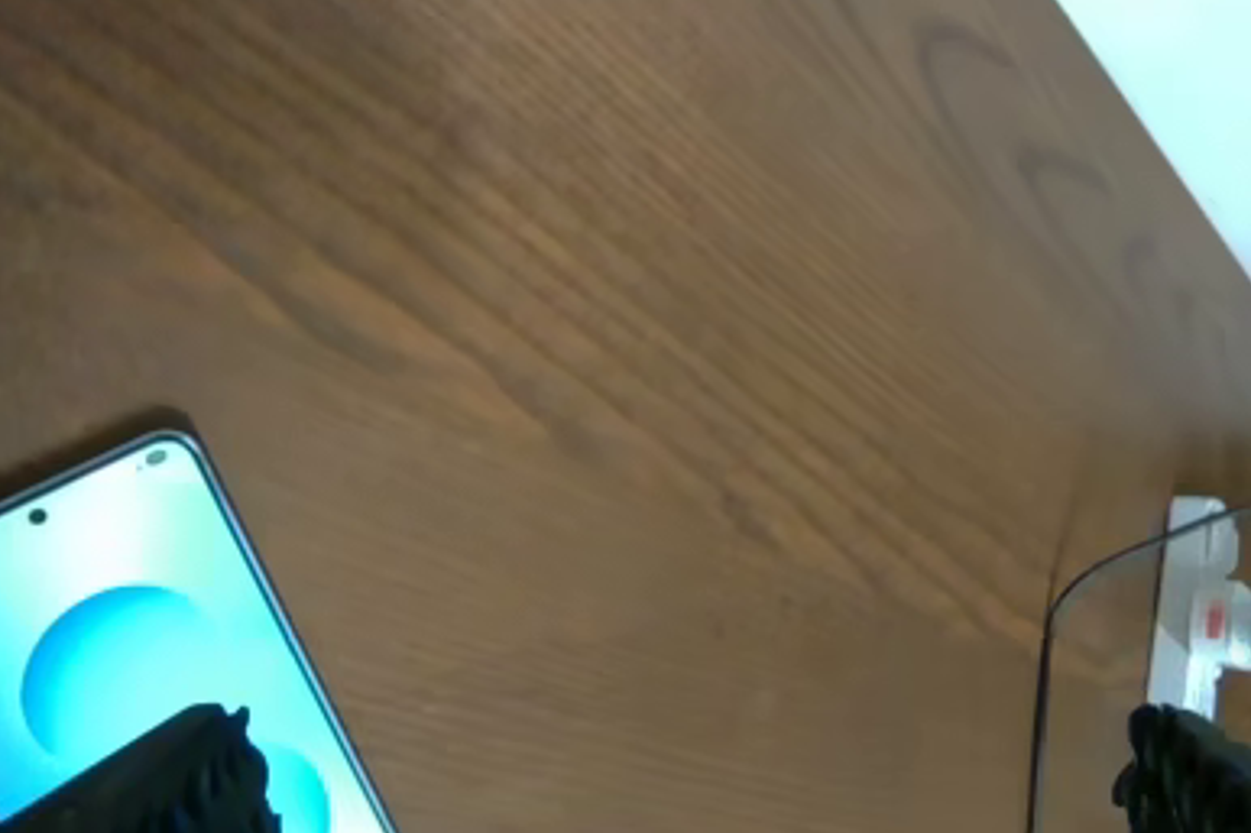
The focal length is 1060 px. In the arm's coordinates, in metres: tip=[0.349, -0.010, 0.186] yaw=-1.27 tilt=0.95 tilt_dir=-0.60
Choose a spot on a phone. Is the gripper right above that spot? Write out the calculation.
Phone: pixel (76, 617)
Going straight down, the gripper lands at: (60, 595)
Error right in the image ≈ 0.004 m
Error up in the image ≈ -0.005 m
Image right, in the arm's axes = (cos(yaw), sin(yaw)) = (cos(-1.27), sin(-1.27)) = (0.296, -0.955)
Image up, in the arm's axes = (-sin(yaw), cos(yaw)) = (0.955, 0.296)
Move = error right · image right + error up · image up = 0.004 · (0.296, -0.955) + (-0.005) · (0.955, 0.296) = (-0.004, -0.005) m
New position = tip + move = (0.349, -0.010) + (-0.004, -0.005) = (0.345, -0.015) m
Length of the move = √((-0.004)² + (-0.005)²) = 0.006 m
Lined up (within 0.02 m)? 0.006 < 0.02, so yes
